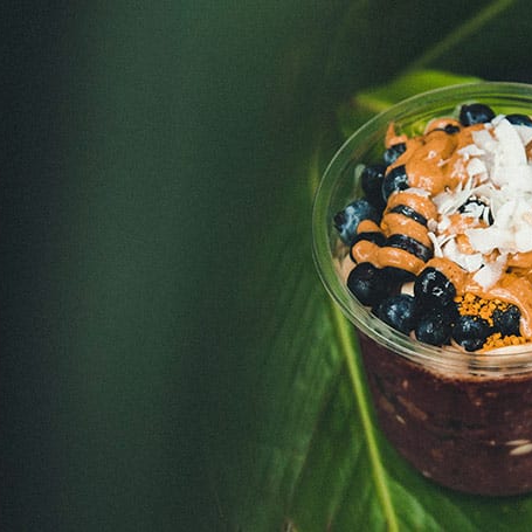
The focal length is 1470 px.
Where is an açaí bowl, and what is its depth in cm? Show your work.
Pixel: (471, 388)
Edges: (464, 87), (508, 492)
Size in the image = sqrt((508 - 464)**2 + (492 - 87)**2) = 407 px
True size ~ 13.4 cm
Distance = focal length * true size / size in the image = 1470 * 13.4 / 407 = 48.4 cm
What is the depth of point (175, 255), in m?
0.208
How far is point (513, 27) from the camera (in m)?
0.583
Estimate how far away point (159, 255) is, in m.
0.206
